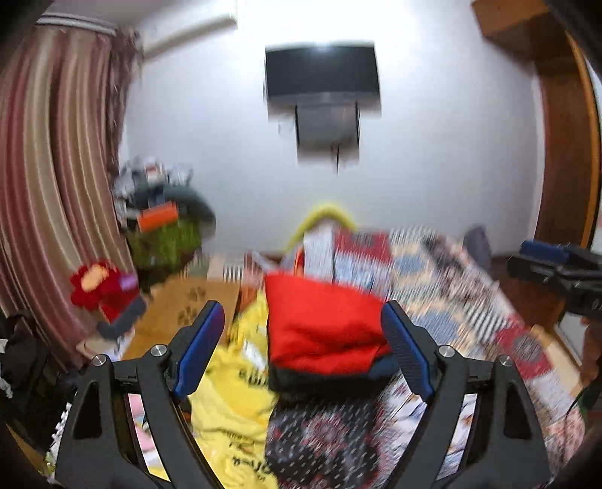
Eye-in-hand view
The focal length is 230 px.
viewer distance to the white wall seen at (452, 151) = 132.8 centimetres.
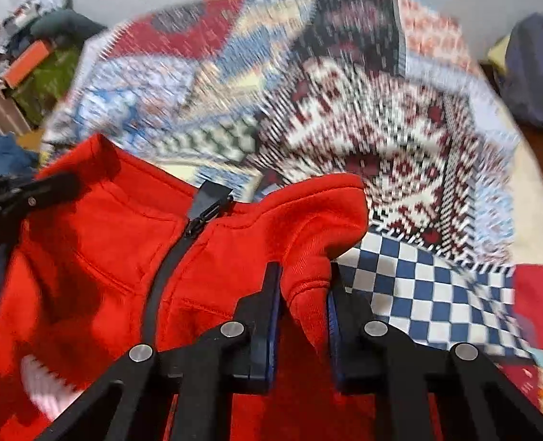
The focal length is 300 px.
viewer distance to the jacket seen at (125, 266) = 15.0 centimetres.
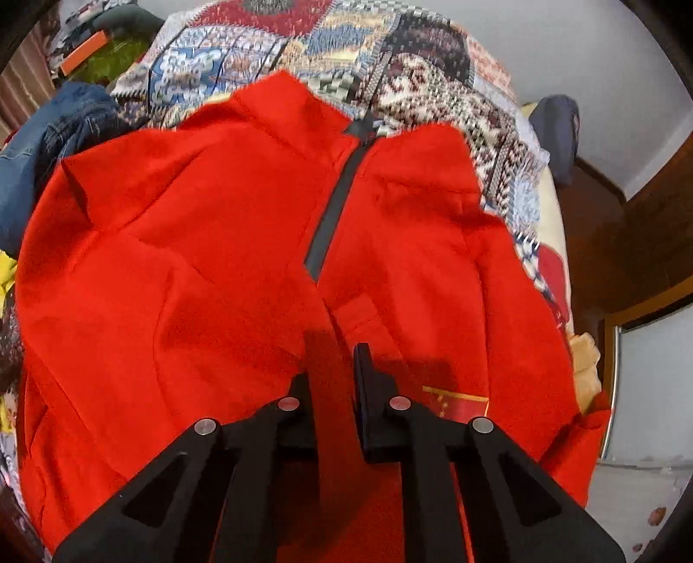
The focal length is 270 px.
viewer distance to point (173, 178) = 16.8 centimetres.
